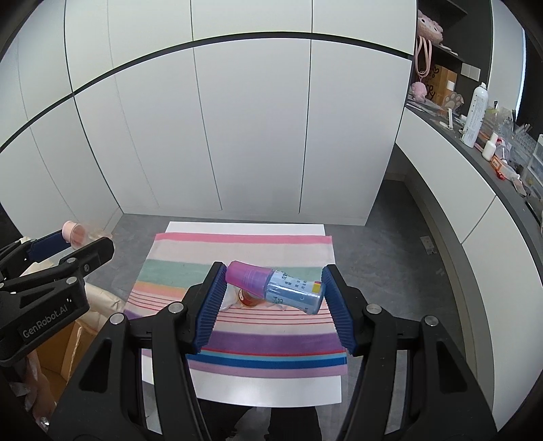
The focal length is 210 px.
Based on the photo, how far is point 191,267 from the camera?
570 mm

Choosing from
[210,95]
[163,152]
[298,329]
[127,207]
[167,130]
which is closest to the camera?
[298,329]

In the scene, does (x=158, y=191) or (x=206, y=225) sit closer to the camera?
(x=206, y=225)

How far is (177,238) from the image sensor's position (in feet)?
2.116

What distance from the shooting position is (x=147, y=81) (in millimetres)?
696

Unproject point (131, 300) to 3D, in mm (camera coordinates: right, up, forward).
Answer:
(-412, -251, 471)

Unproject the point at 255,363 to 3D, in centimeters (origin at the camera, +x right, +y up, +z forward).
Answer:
(-3.9, -34.1, 38.7)

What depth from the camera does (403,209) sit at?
1.367 meters

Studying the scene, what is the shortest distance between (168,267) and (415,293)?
1.194 meters

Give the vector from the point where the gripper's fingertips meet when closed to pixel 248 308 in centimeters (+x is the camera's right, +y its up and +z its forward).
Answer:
(-6.1, -20.2, 35.8)

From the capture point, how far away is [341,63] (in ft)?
2.067

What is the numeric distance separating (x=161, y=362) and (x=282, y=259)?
0.561 m

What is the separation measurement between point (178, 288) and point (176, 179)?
0.780m

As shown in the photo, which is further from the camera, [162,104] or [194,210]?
[194,210]

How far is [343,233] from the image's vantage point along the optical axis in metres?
1.229

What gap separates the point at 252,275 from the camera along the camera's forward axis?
0.108m

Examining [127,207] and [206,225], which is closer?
[206,225]

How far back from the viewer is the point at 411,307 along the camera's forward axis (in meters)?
0.853

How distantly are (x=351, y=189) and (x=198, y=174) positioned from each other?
2.753 ft

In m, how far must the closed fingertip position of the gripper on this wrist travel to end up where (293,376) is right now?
0.405

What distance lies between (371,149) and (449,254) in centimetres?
88.4

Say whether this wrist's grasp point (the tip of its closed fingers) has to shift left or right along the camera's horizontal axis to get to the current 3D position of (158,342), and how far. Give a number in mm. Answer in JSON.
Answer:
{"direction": "left", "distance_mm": 37}

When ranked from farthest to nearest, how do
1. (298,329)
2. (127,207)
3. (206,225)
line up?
1. (127,207)
2. (206,225)
3. (298,329)

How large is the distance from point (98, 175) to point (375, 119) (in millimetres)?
1708

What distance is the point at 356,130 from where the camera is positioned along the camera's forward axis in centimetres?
83.6

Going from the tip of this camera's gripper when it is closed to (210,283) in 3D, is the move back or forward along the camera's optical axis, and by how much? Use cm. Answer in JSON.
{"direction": "back", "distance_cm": 4.0}

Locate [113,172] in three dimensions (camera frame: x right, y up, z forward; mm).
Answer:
(-1076, 281, 1095)
